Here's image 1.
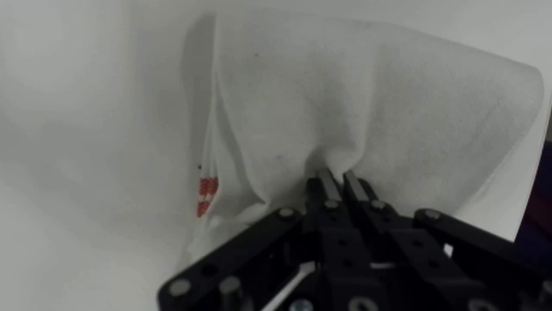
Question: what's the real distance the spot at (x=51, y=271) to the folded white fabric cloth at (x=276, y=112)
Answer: about 16.9cm

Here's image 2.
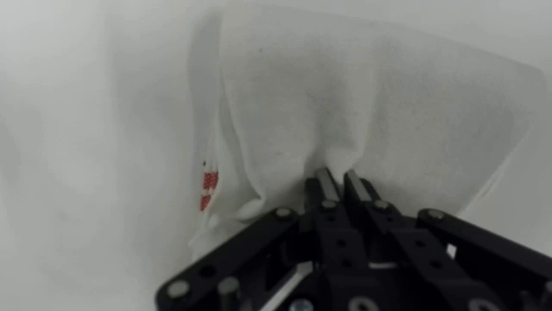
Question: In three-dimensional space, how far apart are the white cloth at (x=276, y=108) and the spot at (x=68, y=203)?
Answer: about 13.8cm

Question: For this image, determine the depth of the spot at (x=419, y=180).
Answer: about 15.8cm

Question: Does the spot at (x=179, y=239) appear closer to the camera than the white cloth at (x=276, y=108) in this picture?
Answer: no

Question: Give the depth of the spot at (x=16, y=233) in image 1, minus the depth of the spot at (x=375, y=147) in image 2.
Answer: 2.6cm

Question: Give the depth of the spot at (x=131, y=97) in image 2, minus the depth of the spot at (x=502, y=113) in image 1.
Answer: 2.3cm

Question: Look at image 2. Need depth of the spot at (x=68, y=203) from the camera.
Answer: about 18.9cm

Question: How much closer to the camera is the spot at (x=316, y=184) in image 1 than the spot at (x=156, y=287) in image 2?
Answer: 4.5cm

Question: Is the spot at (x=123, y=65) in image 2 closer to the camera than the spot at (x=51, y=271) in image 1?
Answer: yes

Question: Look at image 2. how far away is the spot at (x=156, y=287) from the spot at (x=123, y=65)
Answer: about 13.7cm

